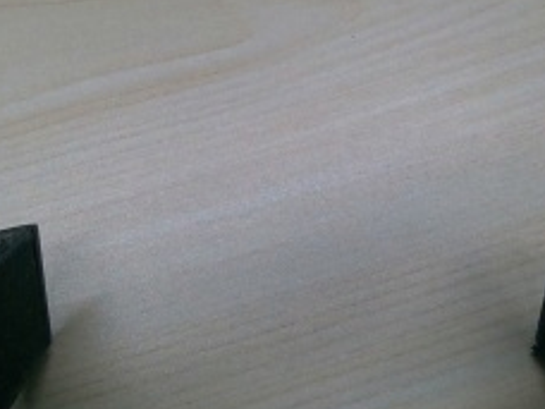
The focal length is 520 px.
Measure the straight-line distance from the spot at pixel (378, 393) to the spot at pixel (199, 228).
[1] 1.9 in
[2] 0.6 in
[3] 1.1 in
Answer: [1]
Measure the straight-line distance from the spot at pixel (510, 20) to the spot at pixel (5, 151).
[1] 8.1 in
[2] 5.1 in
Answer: [2]
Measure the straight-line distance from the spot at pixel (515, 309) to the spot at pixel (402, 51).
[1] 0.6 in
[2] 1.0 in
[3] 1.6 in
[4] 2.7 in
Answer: [4]
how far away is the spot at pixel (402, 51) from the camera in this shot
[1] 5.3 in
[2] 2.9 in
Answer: [1]
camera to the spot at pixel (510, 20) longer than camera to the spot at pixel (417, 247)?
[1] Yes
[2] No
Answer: [1]
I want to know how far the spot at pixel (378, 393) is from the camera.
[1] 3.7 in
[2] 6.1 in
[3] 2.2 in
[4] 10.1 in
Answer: [1]
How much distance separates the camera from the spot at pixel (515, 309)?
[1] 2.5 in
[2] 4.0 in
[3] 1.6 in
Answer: [2]
